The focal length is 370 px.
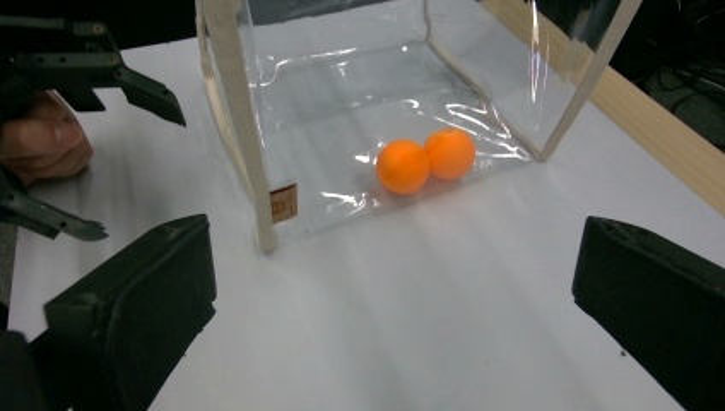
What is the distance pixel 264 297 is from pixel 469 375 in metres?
0.136

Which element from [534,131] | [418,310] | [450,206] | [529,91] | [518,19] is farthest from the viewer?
[518,19]

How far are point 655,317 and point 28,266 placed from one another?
0.332 metres

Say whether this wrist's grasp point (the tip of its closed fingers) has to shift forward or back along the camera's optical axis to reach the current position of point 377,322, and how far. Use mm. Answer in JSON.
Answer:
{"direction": "forward", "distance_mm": 124}

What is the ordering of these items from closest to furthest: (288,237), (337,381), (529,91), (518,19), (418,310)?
1. (337,381)
2. (418,310)
3. (288,237)
4. (529,91)
5. (518,19)

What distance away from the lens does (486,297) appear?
0.814 ft

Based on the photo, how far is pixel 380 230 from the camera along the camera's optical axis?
0.901 ft

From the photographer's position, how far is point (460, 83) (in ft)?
1.229

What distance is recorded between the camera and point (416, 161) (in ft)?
0.878

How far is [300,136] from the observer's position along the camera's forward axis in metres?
0.324

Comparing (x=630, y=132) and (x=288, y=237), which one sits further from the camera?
(x=630, y=132)

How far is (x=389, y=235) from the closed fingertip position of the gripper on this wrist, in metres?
0.161

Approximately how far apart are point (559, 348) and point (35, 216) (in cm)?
29.7

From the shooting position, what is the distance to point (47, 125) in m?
0.213

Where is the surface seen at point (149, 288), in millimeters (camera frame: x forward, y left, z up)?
(62, 36, -14)

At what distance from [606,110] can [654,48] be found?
4.408 ft

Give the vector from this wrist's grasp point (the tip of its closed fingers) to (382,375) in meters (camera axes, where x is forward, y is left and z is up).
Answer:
(0.107, -0.003, -0.094)

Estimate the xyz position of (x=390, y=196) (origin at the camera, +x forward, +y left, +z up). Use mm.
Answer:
(292, -23, 7)

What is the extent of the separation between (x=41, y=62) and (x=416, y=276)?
0.251 metres

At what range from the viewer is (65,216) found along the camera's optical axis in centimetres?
17.8

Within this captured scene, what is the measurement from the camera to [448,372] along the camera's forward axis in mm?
221

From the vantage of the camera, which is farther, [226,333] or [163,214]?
[163,214]

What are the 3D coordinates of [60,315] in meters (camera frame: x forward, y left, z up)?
(0.052, 0.043, -0.016)

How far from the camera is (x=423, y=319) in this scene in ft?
0.782

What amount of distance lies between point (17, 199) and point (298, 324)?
15.7 centimetres

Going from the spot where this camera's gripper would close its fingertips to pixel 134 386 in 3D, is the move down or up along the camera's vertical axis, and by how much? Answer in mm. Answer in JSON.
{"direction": "down", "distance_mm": 22}

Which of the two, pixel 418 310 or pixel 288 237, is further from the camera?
pixel 288 237
